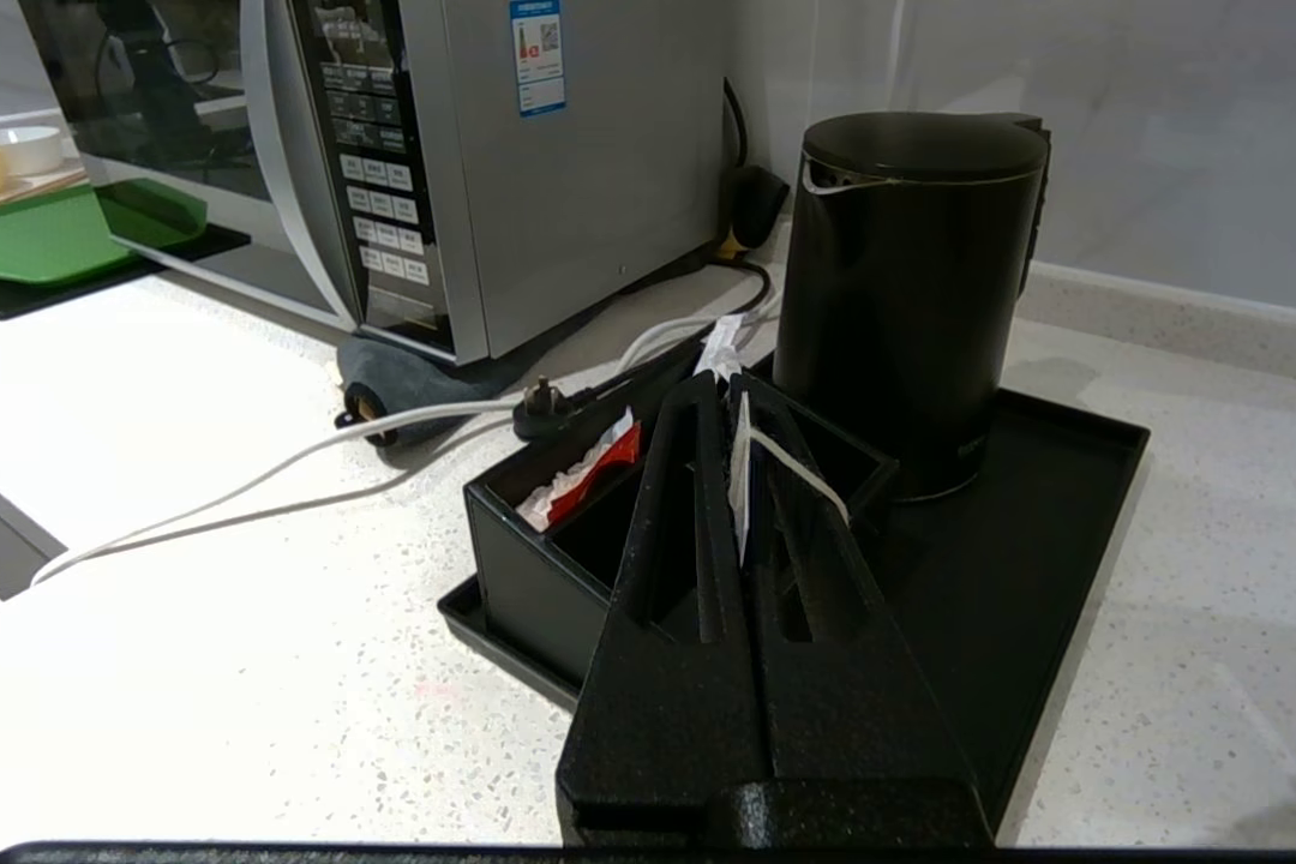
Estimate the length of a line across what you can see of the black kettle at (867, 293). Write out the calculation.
Real size ≈ 11.6 cm
Endpoints: (785, 283), (1013, 313)
Size in the image = sqrt((1013 - 785)^2 + (313 - 283)^2) = 230 px
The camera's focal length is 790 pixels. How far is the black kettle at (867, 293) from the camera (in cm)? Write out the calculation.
Depth = focal length * real size / size in the image = 790 * 11.6 / 230 = 39.8 cm
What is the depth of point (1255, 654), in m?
0.347
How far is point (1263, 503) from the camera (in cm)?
43.3
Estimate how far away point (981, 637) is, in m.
0.351
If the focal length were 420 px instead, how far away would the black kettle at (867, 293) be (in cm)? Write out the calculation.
Depth = focal length * real size / size in the image = 420 * 11.6 / 230 = 21.2 cm
